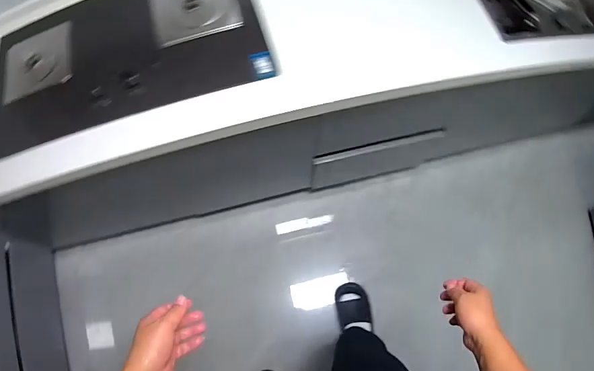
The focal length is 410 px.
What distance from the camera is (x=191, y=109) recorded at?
877mm

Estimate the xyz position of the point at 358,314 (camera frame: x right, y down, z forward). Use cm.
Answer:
(23.0, 45.5, 142.7)

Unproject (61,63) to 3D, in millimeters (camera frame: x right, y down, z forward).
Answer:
(-595, -331, 913)

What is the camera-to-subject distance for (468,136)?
1.494 m

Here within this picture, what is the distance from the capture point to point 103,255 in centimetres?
155.2

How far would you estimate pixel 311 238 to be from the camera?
1.538 meters

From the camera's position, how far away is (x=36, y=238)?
139.4cm

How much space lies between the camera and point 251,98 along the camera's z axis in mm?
901

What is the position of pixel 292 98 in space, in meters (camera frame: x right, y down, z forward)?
(-0.006, -0.195, 0.912)

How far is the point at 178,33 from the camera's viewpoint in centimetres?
91.3

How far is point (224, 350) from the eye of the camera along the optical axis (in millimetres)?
1452

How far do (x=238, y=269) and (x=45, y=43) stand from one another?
3.340 feet

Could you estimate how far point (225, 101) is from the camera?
0.891 metres
